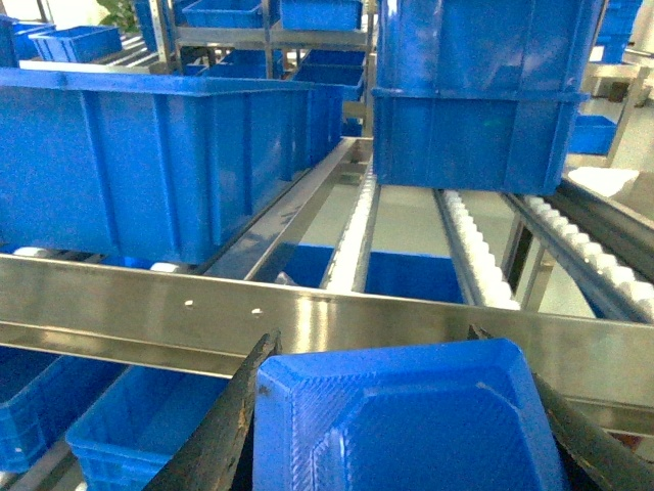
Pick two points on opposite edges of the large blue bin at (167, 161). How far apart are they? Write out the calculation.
Real size: about 16.5 cm
Opposite edges: (163, 260), (171, 77)
Size in the image = sqrt((171 - 163)^2 + (260 - 77)^2) = 183 px
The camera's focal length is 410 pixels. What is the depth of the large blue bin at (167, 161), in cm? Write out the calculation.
Distance = focal length * real size / size in the image = 410 * 16.5 / 183 = 37.0 cm
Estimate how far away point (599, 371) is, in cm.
31.7
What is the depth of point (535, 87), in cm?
65.3
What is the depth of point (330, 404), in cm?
6.1
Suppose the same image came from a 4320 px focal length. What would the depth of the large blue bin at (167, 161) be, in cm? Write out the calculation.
Distance = focal length * real size / size in the image = 4320 * 16.5 / 183 = 389.5 cm
